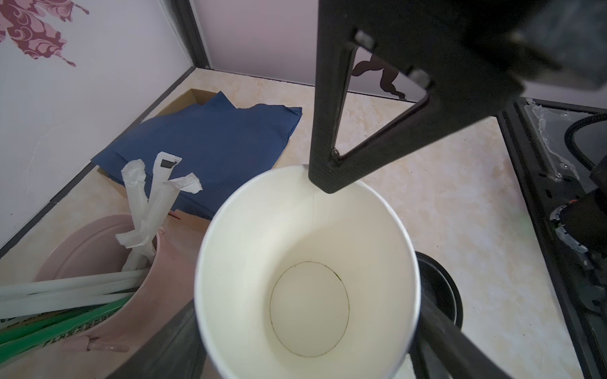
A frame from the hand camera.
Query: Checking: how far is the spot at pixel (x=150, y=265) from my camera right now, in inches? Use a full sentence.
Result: The camera is separated from the spot at pixel (x=150, y=265) by 8.0 in.
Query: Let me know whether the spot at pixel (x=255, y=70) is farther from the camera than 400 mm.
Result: Yes.
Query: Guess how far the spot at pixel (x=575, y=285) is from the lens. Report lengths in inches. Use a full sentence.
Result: The spot at pixel (x=575, y=285) has a depth from the camera of 11.2 in.
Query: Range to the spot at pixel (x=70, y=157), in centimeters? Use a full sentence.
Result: From the lens, the spot at pixel (x=70, y=157) is about 41.0 cm away.
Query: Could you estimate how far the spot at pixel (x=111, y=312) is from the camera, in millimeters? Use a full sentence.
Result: From where the picture was taken, the spot at pixel (x=111, y=312) is about 171 mm away.
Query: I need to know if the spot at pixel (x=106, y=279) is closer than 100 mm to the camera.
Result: No.
